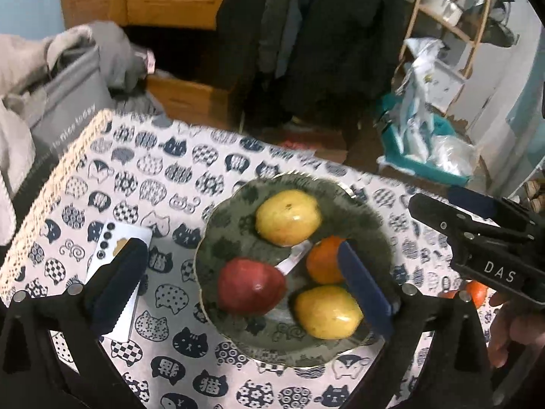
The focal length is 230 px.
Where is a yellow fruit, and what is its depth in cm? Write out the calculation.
Pixel: (288, 217)
Endpoints: (259, 234), (317, 202)
Size in pixels = √((317 - 259)² + (234 - 202)²) = 66 px
Actual size ≈ 8.0 cm
Depth = focal length × actual size / size in pixels = 230 × 8.0 / 66 = 27.9 cm
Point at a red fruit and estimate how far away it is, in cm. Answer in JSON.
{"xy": [250, 287], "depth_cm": 20.6}
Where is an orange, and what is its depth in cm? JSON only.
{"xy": [321, 260], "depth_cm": 23.9}
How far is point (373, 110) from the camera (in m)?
0.579
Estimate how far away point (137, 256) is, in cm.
9.5
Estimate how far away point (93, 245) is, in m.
0.262
